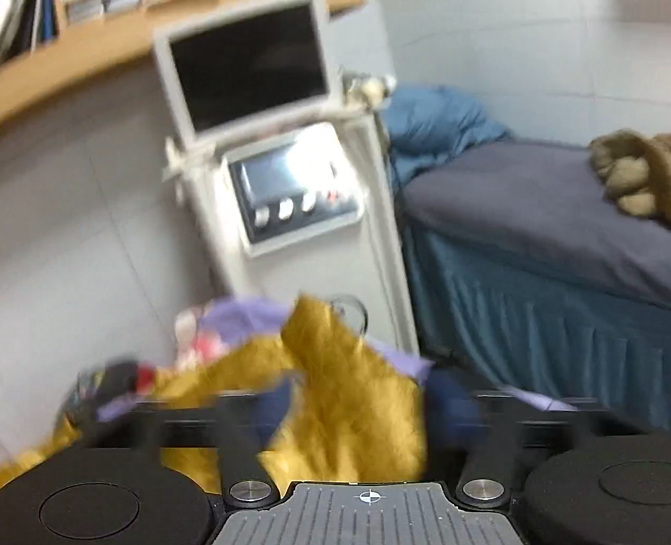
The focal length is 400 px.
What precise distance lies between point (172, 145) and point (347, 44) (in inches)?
57.34

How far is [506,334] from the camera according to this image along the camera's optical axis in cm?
106.0

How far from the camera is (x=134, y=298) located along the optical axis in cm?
104.8

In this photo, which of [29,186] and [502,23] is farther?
[502,23]

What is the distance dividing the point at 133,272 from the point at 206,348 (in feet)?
1.661

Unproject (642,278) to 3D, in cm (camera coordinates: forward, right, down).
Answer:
(62.1, 61.0, 1.1)

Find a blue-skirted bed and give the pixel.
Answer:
(590, 264)

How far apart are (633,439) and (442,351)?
1.342m

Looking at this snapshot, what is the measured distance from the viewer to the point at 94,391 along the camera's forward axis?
2.841ft

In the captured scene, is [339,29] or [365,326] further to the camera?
[339,29]

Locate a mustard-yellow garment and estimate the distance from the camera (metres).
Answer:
(351, 397), 0.277 metres

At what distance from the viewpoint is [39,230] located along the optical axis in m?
0.854

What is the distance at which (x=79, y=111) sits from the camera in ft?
2.699

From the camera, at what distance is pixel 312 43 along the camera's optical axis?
29.44 inches

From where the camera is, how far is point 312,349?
32.0 cm

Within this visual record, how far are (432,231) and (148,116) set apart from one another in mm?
881

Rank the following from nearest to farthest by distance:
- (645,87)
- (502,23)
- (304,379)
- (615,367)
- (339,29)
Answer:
(304,379) → (615,367) → (645,87) → (502,23) → (339,29)

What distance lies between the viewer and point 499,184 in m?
1.085

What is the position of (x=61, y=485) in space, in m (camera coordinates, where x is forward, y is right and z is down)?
(0.052, -0.052, 0.039)
